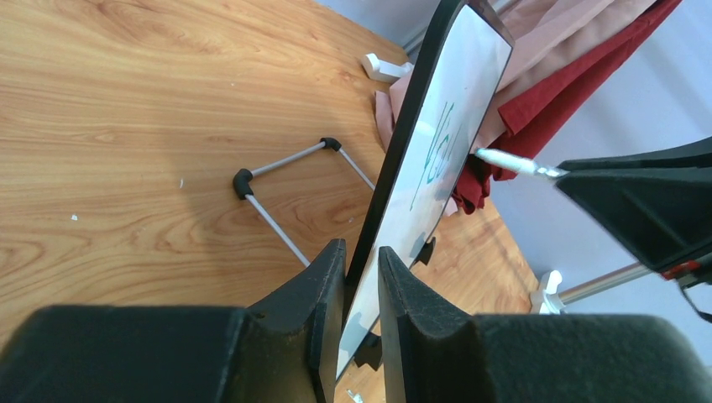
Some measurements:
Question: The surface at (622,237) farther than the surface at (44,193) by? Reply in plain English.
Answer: How much farther the surface at (622,237) is than the surface at (44,193) from the camera: 2.2 in.

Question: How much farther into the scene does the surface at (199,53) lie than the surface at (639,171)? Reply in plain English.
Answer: How much farther the surface at (199,53) is than the surface at (639,171) from the camera: 3.5 in.

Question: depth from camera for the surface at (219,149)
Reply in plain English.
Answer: Seen from the camera, the surface at (219,149) lies at a depth of 10.6 in.

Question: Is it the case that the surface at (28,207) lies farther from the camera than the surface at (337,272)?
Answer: Yes

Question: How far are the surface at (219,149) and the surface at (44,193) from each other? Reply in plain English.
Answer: The surface at (44,193) lies at a distance from the surface at (219,149) of about 4.5 in.

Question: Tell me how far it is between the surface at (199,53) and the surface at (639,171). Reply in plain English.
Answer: Measured point to point, the surface at (199,53) and the surface at (639,171) are 13.1 in apart.

